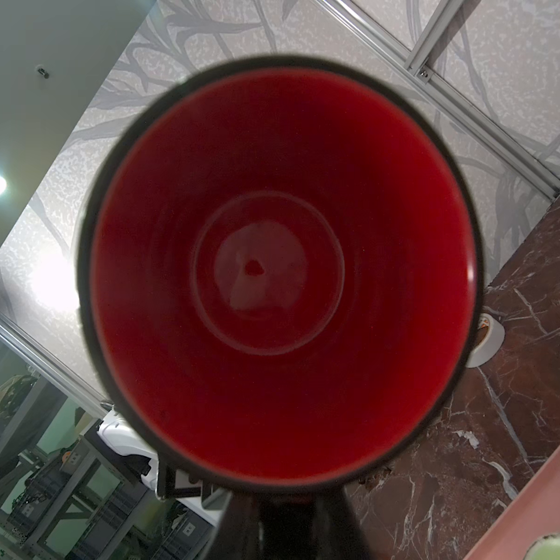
In this camera frame, the fingers aim at the pink tray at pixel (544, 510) once they move down.
The left/right displacement of the pink tray relative to the tool tip is 263 millimeters right.
For the fingertips to be even with the pink tray, the arm must advance 120 millimeters.
